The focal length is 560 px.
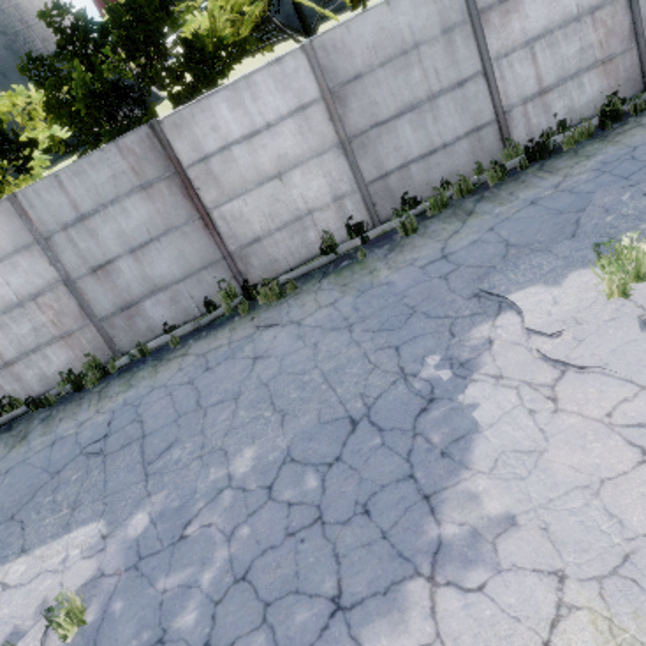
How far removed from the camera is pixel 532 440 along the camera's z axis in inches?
228

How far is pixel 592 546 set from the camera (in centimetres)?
479

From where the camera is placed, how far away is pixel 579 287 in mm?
7353

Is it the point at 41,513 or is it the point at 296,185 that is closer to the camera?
the point at 41,513

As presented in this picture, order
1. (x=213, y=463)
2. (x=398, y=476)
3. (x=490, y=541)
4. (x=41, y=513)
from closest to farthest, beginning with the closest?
(x=490, y=541)
(x=398, y=476)
(x=213, y=463)
(x=41, y=513)

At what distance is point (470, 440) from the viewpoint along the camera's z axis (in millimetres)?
6070

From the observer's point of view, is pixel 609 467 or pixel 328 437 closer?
pixel 609 467

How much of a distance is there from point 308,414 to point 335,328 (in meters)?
1.85

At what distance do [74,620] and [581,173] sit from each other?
9.71m

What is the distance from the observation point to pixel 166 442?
26.5ft

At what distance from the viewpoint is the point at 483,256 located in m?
8.86

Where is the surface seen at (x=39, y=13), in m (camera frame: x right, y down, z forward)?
(-6.54, -7.15, 11.85)

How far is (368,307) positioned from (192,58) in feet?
26.8

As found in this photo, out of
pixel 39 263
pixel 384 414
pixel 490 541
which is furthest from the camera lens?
pixel 39 263

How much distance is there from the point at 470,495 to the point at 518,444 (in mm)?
724

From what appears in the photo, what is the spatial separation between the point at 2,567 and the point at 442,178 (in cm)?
951

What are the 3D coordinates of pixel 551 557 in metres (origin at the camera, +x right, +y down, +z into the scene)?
(1.77, 1.83, 4.83)

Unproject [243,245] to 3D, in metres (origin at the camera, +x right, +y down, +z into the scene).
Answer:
(-1.56, -1.51, 10.67)

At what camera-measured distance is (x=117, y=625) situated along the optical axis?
5.81 meters

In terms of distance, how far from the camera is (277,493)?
255 inches

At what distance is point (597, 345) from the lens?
643cm

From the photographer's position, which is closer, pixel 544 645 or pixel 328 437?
pixel 544 645

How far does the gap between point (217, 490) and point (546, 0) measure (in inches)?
391
